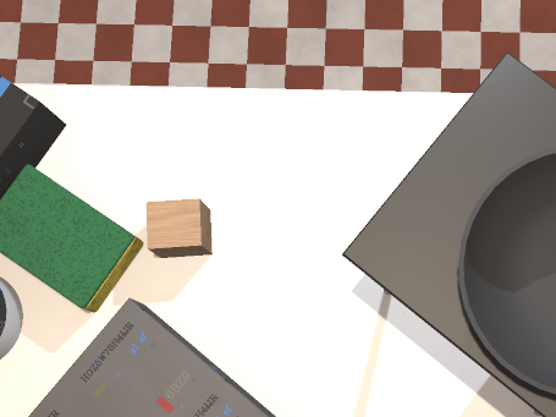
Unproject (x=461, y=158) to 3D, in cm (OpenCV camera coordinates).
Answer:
(11.1, -3.0, 72.9)

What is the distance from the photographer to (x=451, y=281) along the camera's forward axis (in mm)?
717

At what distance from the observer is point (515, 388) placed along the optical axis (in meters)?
0.702

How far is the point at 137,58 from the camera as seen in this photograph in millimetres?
1720

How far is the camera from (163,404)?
0.886 m

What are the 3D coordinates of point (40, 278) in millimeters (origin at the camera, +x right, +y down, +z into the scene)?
(-177, 52, 927)

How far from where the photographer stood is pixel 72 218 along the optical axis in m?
0.932

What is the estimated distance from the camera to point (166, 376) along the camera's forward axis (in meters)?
0.889

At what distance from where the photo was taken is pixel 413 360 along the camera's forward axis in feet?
3.039

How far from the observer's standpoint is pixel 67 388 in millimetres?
895
